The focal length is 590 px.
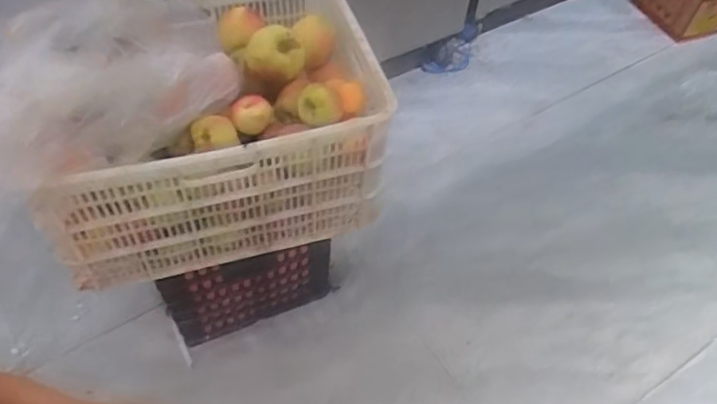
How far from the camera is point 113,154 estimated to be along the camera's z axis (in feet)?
3.17

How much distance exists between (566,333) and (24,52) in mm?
1246

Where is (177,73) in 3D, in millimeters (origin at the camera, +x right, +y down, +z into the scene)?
(-308, -218, 1004)

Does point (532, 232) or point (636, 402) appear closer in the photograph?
point (636, 402)

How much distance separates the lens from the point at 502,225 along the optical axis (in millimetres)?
1583

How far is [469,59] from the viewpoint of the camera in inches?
72.62

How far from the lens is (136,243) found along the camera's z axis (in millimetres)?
991

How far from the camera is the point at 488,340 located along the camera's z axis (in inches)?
54.85

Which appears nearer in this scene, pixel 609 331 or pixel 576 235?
pixel 609 331

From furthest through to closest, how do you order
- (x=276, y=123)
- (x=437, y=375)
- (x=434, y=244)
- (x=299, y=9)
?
(x=434, y=244) → (x=437, y=375) → (x=299, y=9) → (x=276, y=123)

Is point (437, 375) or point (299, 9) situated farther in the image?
point (437, 375)

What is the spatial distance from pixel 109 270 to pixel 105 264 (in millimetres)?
15

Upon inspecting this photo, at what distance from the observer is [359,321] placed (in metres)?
1.39

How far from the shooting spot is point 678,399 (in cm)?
132.2

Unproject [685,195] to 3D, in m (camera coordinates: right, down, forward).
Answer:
(0.886, -0.017, 1.622)

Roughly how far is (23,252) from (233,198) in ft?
3.86

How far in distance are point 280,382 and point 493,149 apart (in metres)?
0.88

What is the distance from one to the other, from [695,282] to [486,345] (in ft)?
1.92

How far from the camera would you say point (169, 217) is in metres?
0.96

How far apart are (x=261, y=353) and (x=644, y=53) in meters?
1.45

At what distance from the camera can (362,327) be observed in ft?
4.51

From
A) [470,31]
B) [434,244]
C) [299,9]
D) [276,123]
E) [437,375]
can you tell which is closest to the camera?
[276,123]

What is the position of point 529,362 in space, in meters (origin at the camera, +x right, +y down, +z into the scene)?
(0.389, 0.367, 1.365)
